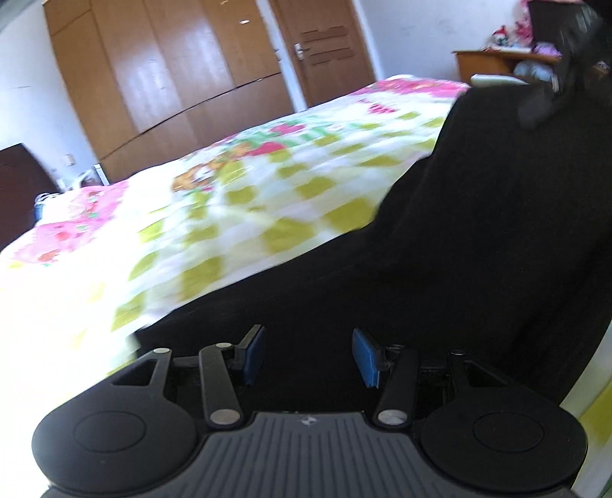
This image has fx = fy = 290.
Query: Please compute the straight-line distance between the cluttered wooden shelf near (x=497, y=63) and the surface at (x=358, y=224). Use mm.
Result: 1599mm.
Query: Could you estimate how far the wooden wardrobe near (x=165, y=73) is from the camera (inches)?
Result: 63.7in.
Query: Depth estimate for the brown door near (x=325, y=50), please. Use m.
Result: 2.333m.
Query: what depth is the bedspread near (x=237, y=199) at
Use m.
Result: 0.477m.
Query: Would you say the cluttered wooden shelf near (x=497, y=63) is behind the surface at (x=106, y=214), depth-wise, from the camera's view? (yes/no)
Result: Yes.
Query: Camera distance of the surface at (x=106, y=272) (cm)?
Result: 41.6cm.
